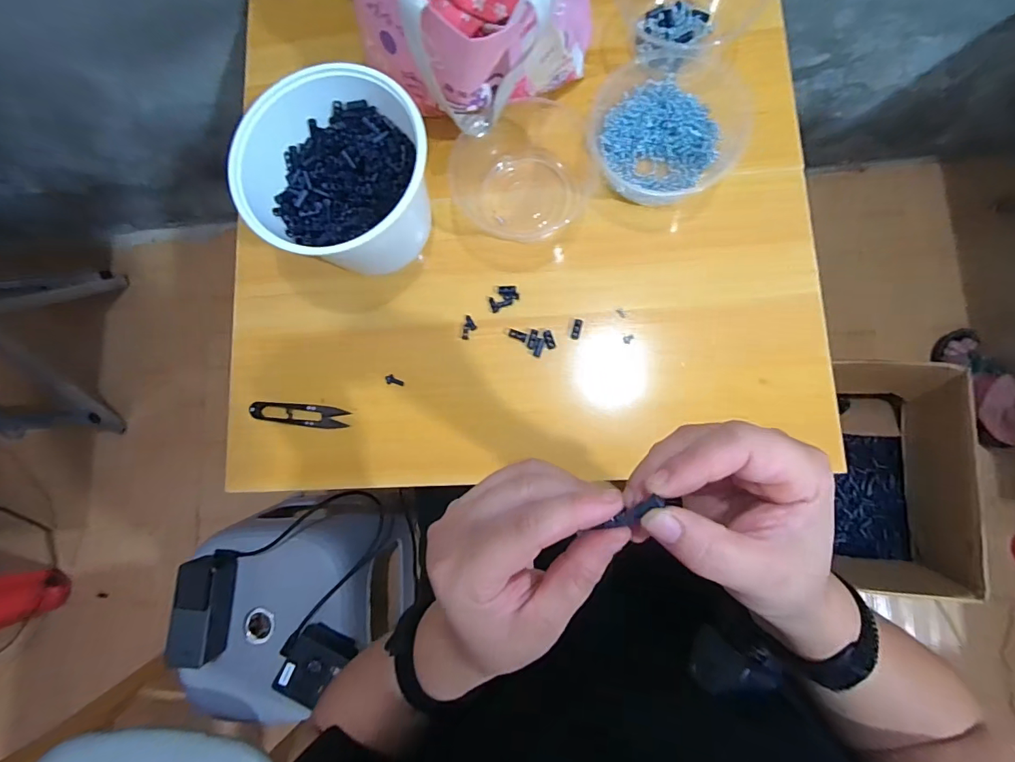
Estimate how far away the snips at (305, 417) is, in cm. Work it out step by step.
Edge pixels: (248, 412), (348, 423)
Real size ≈ 10.3 cm
Size in pixels = √((348 - 248)² + (423 - 412)²) = 101 px
Focal length ≈ 460 px
Depth = focal length × real size / size in pixels = 460 × 10.3 / 101 = 46.9 cm
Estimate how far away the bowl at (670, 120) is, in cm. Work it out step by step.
Edge pixels: (589, 128), (751, 127)
Real size ≈ 16.0 cm
Size in pixels = √((751 - 589)² + (128 - 127)²) = 162 px
Depth = focal length × real size / size in pixels = 460 × 16.0 / 162 = 45.4 cm
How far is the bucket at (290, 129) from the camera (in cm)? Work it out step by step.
Edge pixels: (345, 62), (345, 269)
Real size ≈ 19.8 cm
Size in pixels = 269 - 62 = 207 px
Depth = focal length × real size / size in pixels = 460 × 19.8 / 207 = 44.0 cm
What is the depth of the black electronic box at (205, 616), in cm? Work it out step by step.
Edge pixels: (215, 552), (196, 668)
Real size ≈ 16.2 cm
Size in pixels = √((215 - 196)² + (668 - 552)²) = 118 px
Depth = focal length × real size / size in pixels = 460 × 16.2 / 118 = 63.2 cm
